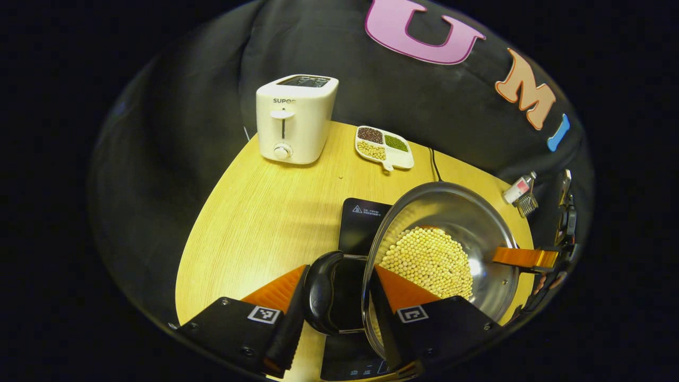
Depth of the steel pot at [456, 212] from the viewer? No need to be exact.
The steel pot at [456, 212] sits about 0.21 m away.
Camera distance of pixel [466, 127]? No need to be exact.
Around 0.37 m.
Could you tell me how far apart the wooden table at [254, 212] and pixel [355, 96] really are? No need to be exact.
Best guess: 0.40 m.
